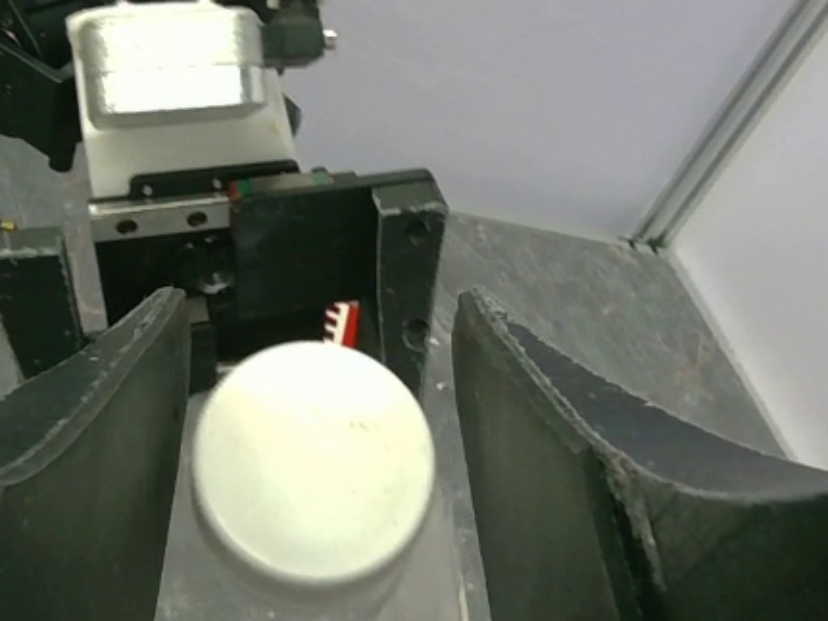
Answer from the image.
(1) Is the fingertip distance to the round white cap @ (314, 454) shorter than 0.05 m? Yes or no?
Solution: yes
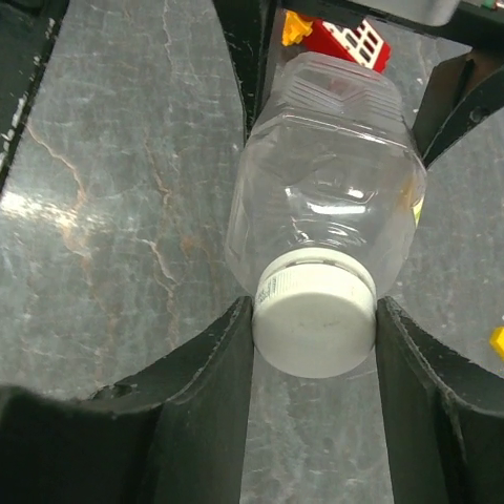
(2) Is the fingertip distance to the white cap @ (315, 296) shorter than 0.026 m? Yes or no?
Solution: yes
